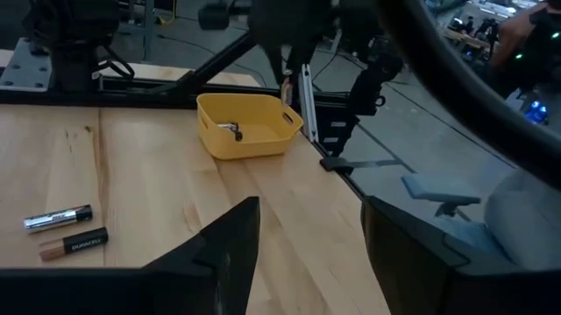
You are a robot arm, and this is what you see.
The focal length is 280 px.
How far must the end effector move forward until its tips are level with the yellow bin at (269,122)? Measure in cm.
approx. 40.9 centimeters
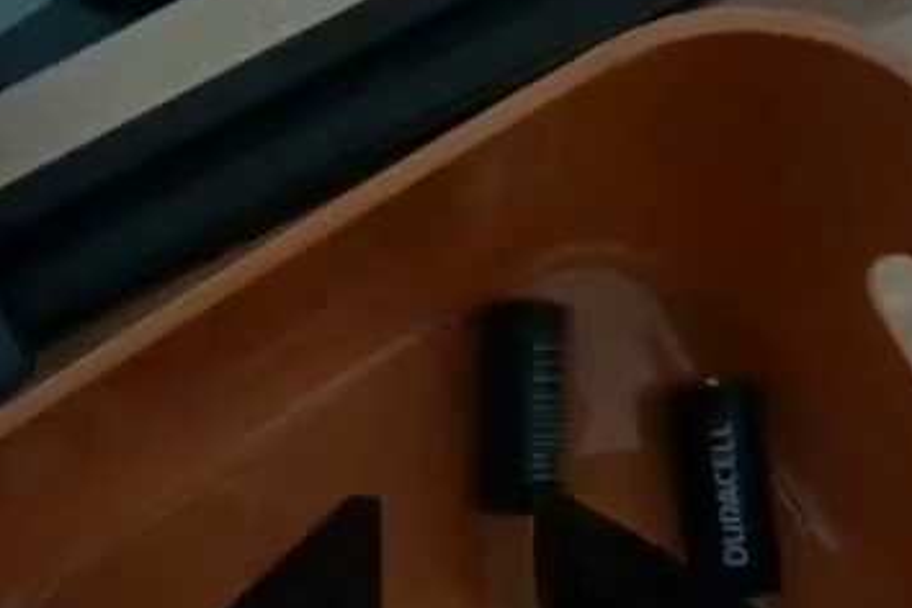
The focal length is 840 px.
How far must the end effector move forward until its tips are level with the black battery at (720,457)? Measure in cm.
approx. 1.9 centimeters
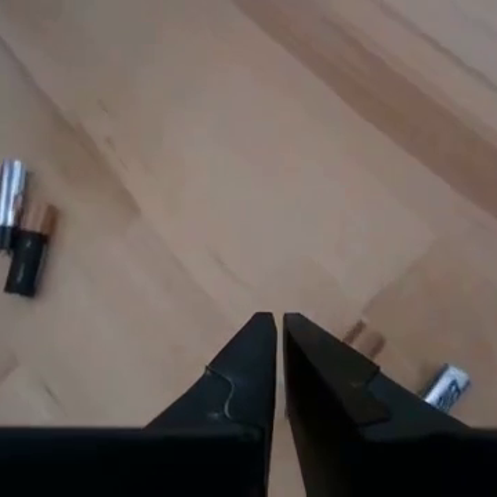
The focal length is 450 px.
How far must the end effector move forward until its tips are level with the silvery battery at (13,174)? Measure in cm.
approx. 13.8 centimeters
